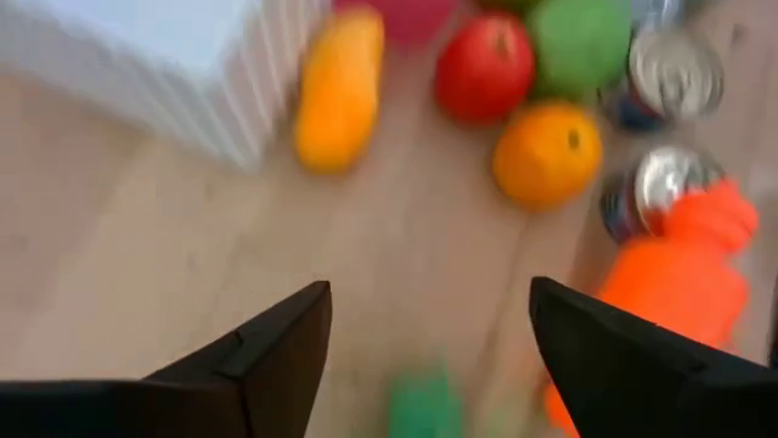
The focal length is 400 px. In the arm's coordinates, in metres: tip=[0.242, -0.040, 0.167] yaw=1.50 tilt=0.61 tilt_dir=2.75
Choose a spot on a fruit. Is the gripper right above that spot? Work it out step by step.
Fruit: pixel (340, 85)
Where the gripper would land: (355, 304)
Gap right in the picture ≈ -0.018 m
Gap up in the picture ≈ 0.135 m
Picture right, in the arm's axes = (cos(yaw), sin(yaw)) = (cos(1.50), sin(1.50)) = (0.071, 0.997)
Picture up, in the arm's axes = (-sin(yaw), cos(yaw)) = (-0.997, 0.071)
Move = gap right × picture right + gap up × picture up = -0.018 × (0.071, 0.997) + 0.135 × (-0.997, 0.071) = (-0.136, -0.008) m
Goal = tip + move = (0.242, -0.040) + (-0.136, -0.008) = (0.106, -0.048) m
Distance to move = √((-0.136)² + (-0.008)²) = 0.136 m
Lined up (within 0.02 m)? 0.136 ≥ 0.02, so no
